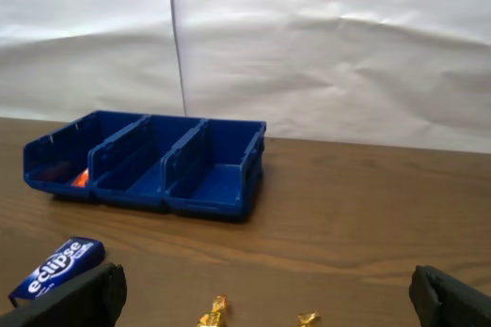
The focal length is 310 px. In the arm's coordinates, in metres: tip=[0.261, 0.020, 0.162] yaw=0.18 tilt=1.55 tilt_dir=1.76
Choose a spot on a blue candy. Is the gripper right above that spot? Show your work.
Blue candy: pixel (57, 268)
Where the gripper would land: below the picture
Gap right in the picture ~ -0.201 m
Gap up in the picture ~ 0.126 m
Picture right, in the arm's axes = (cos(yaw), sin(yaw)) = (cos(0.18), sin(0.18)) = (0.984, 0.179)
Picture up, in the arm's axes = (-sin(yaw), cos(yaw)) = (-0.179, 0.984)
Move = gap right * picture right + gap up * picture up = -0.201 * (0.984, 0.179) + 0.126 * (-0.179, 0.984) = (-0.220, 0.088) m
Goal = tip + move = (0.261, 0.020) + (-0.220, 0.088) = (0.041, 0.108) m
Length of the move = sqrt((-0.220)**2 + 0.088**2) = 0.237 m
Lined up (within 0.02 m)? 0.237 >= 0.02, so no
